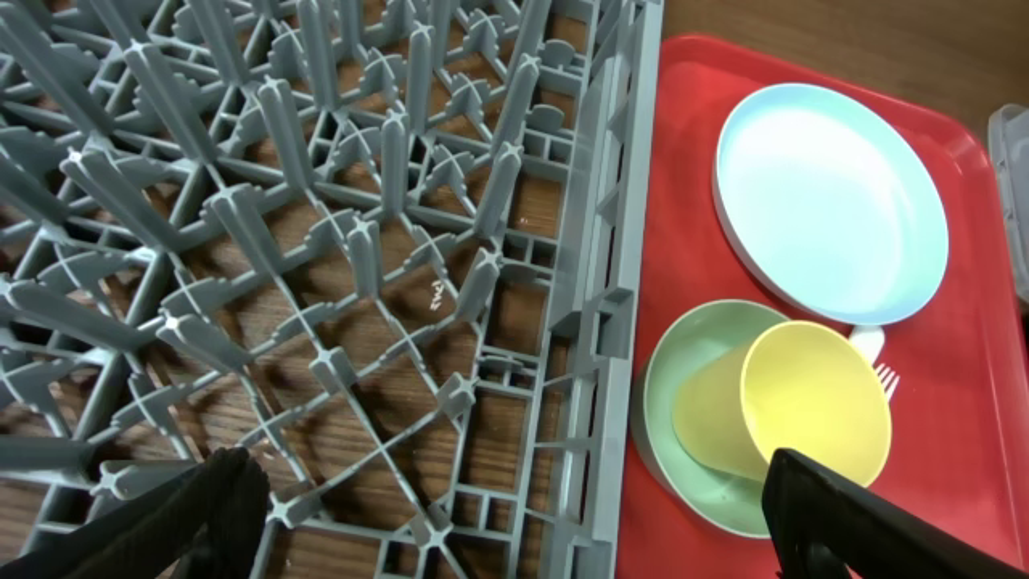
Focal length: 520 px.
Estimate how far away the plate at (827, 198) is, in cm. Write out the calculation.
True size ≈ 18.2 cm
Edges: (728, 118), (931, 296)
Apparent size = √((931 - 728)² + (296 - 118)²) = 270 px
Distance = focal length · true size / apparent size = 520 · 18.2 / 270 = 35.1 cm
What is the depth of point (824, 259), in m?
0.362
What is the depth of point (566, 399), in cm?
25.7
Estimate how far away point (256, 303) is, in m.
0.275
